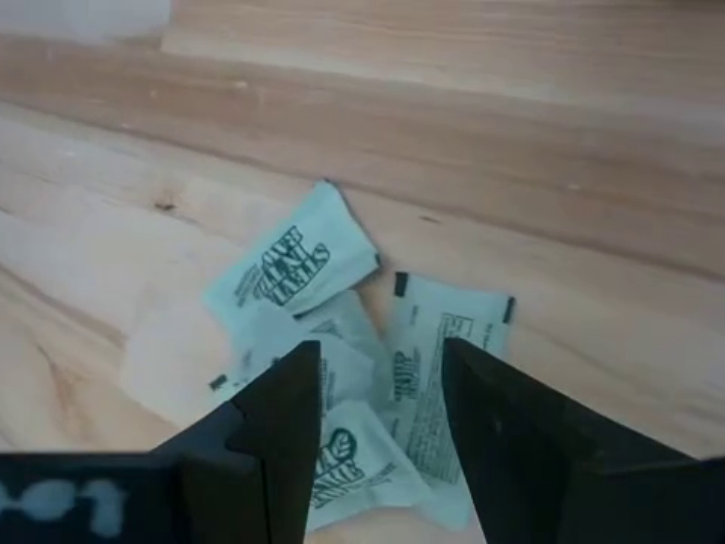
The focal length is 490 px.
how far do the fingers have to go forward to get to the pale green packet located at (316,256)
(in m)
0.047 m along the approach axis.

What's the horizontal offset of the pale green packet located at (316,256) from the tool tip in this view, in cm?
From here, 1.8 cm to the left.

